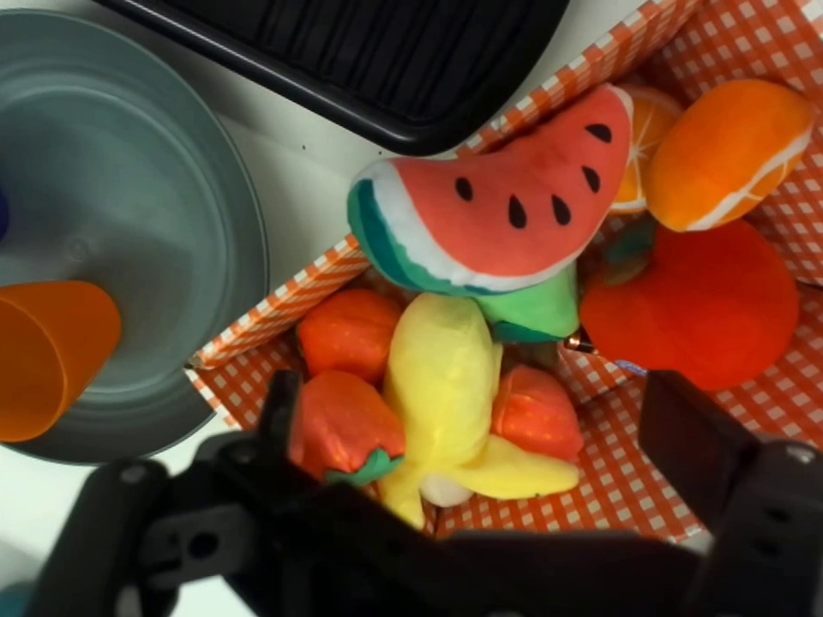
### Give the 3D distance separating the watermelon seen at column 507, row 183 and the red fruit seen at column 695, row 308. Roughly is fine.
Best guess: 0.10 metres.

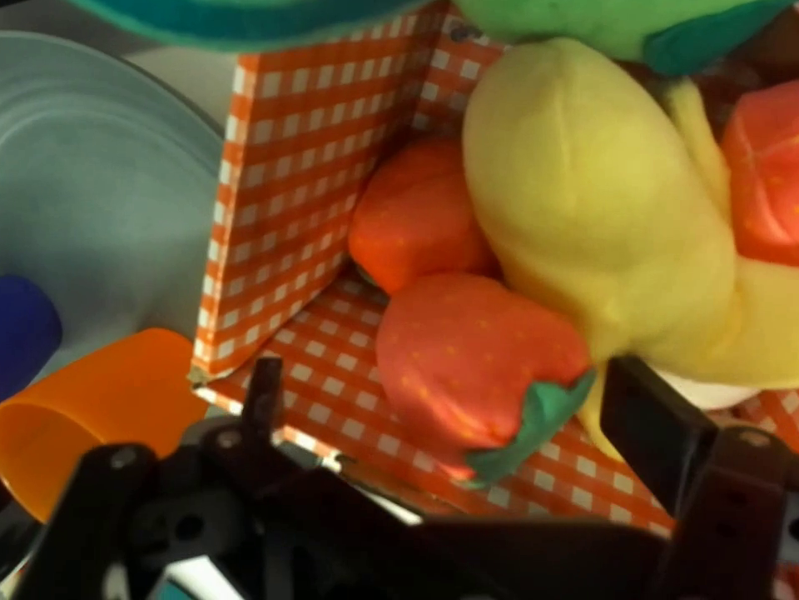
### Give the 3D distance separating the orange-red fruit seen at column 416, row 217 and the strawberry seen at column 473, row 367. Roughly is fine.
Best guess: 0.05 metres.

